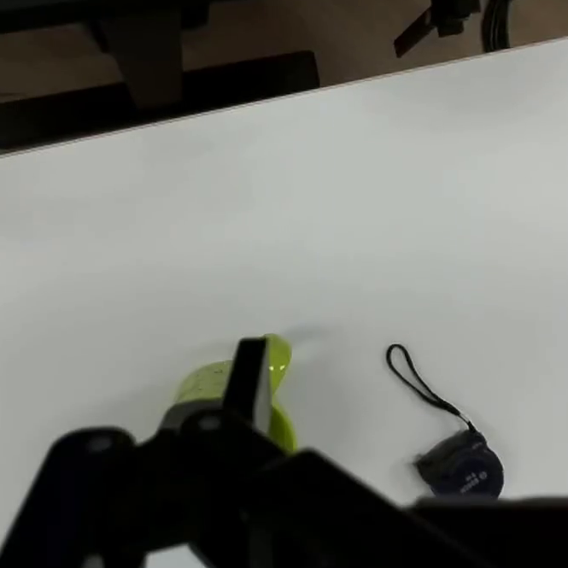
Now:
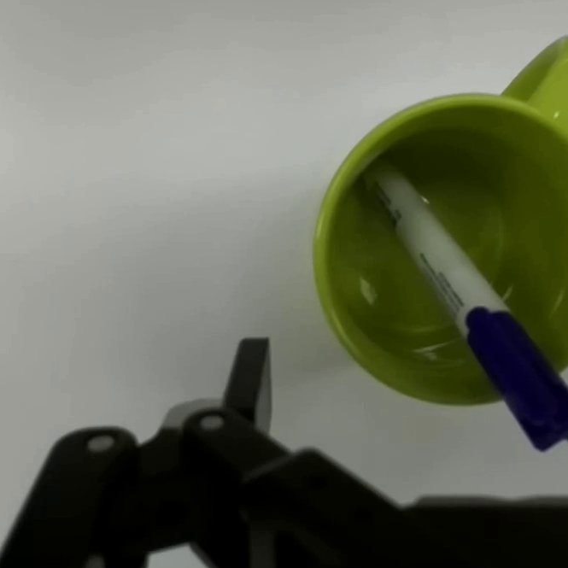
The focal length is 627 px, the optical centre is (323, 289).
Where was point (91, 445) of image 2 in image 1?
on the gripper
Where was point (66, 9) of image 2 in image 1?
[15, 316]
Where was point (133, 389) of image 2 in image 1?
hidden
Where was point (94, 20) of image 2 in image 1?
[32, 320]
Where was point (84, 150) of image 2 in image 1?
[35, 389]
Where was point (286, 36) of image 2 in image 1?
[142, 315]
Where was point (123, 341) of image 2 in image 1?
hidden
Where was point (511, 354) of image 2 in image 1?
hidden
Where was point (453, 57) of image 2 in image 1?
[233, 314]
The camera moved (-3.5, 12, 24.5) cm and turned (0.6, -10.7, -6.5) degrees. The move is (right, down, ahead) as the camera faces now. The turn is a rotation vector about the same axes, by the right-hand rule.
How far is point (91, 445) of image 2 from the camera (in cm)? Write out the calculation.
Match in image 1: it moves with the camera, so can't triangulate
Depth: about 10.6 cm
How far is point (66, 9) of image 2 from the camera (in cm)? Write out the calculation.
Match in image 1: (15, 316)
Lens distortion: small
With the camera's turn undone = (15, 316) rotated by (-0.6, 10.7, 6.5) degrees = (148, 294)
Disparity in y = 294 - 9 = 285 px
Pixels from centre = 294 - 289 = 5 px
Depth = (focal length * move down - pixels from centre * move ahead) / disparity = (627 * 12 - 5 * 24.5) / 285 = (7524 - 122.5) / 285 = 7401.5 / 285 = 26.0 cm
